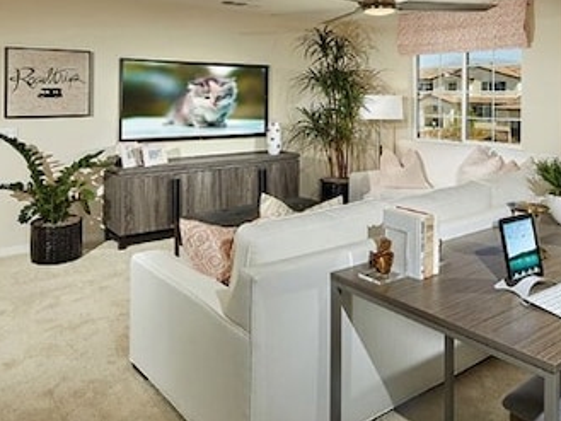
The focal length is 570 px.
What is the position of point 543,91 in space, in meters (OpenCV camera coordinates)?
(2.45, -1.12, 5.29)

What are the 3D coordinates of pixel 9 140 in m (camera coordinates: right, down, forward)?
(-2.24, -0.58, 4.62)

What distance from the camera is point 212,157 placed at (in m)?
6.09

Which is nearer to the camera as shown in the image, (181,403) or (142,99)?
(181,403)

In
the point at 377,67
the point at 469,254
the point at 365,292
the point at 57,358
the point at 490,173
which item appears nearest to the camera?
the point at 365,292

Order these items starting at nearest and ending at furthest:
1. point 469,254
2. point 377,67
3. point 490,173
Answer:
point 469,254
point 490,173
point 377,67

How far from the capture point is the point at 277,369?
206 centimetres

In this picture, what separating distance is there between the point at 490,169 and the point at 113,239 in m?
3.53

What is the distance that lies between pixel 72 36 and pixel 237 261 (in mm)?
3861

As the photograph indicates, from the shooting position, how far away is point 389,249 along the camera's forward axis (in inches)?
80.4

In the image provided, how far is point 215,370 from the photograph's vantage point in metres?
2.20

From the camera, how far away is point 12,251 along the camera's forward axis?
16.7 ft

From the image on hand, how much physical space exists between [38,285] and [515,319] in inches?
141

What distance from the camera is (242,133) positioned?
6.47 m

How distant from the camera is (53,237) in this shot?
185 inches

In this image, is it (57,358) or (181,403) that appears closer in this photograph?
(181,403)

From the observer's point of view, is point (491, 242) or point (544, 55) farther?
point (544, 55)

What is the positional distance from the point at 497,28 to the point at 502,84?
61cm

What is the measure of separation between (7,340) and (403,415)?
224 cm

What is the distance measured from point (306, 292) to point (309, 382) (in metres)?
0.35

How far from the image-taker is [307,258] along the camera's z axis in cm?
213

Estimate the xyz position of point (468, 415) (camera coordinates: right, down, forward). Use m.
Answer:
(0.82, 0.90, 2.56)

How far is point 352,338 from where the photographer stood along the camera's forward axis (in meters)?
2.27
